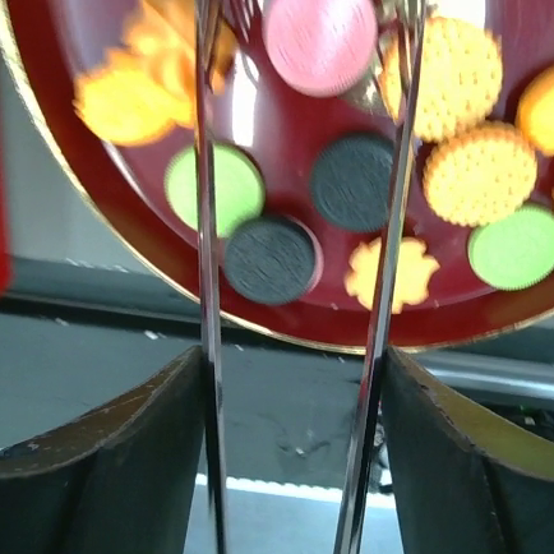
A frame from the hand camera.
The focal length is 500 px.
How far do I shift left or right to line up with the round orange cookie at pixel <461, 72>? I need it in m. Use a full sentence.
The left/right displacement of the round orange cookie at pixel <461, 72> relative to the tool tip is 0.07 meters right.
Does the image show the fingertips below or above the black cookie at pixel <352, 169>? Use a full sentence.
In the image, the fingertips are below the black cookie at pixel <352, 169>.
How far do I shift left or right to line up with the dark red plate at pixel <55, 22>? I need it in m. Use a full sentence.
The left/right displacement of the dark red plate at pixel <55, 22> relative to the tool tip is 0.10 meters left.
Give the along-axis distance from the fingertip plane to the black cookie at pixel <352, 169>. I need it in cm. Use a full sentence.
In the pointing direction, the distance still to close between the jaws and the black cookie at pixel <352, 169> is 10 centimeters.
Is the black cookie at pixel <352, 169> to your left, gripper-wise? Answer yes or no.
No.
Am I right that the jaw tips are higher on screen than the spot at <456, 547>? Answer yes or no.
Yes.
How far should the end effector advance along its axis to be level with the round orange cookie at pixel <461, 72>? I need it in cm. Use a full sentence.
The axial distance from the jaws to the round orange cookie at pixel <461, 72> is 11 centimeters.
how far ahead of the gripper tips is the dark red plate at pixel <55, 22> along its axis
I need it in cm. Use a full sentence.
Along the tool axis, the dark red plate at pixel <55, 22> sits beyond the tool tip by 14 centimeters.
